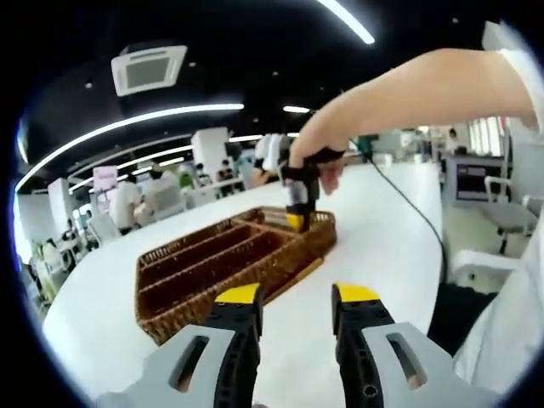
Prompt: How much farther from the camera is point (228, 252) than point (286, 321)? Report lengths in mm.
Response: 92

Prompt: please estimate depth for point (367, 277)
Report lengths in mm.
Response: 210

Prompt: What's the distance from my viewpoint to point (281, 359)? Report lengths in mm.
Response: 121

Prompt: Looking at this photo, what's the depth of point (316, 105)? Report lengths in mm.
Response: 3935

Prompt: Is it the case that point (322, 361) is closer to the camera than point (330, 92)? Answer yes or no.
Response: yes

